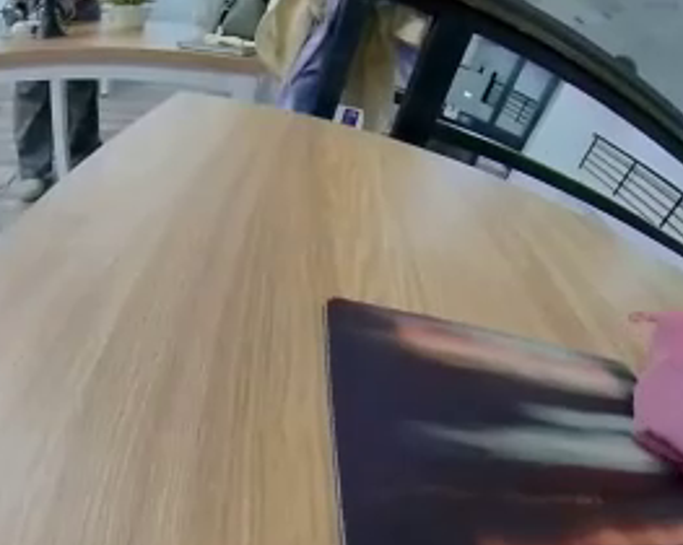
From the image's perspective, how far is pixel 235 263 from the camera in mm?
218

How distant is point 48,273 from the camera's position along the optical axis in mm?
179

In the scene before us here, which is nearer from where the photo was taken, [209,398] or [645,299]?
[209,398]

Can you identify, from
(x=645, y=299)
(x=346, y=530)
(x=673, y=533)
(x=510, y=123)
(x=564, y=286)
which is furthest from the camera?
(x=510, y=123)

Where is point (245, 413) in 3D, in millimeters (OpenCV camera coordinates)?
(-37, 50, 136)

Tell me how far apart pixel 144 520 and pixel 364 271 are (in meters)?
0.183

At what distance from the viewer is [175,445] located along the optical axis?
0.119 m

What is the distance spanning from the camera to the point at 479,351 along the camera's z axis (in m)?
0.206

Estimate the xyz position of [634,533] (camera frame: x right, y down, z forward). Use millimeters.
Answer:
(138, 111, 122)

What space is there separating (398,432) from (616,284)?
0.403m

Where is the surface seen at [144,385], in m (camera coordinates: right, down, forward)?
(-0.075, 0.038, 0.137)

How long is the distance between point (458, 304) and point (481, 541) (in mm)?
156

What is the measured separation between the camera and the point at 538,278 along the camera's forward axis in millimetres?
326

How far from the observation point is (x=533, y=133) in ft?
20.099

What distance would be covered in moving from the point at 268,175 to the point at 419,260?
146mm

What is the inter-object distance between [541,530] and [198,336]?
166 mm

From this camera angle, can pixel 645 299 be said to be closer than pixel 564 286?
No

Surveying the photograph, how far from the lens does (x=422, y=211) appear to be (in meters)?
0.366

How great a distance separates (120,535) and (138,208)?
0.203 metres

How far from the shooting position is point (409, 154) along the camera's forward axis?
536 mm

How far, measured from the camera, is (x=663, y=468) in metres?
0.165

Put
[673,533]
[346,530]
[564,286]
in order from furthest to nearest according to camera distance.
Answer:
[564,286] → [673,533] → [346,530]

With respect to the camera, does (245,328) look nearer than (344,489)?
No
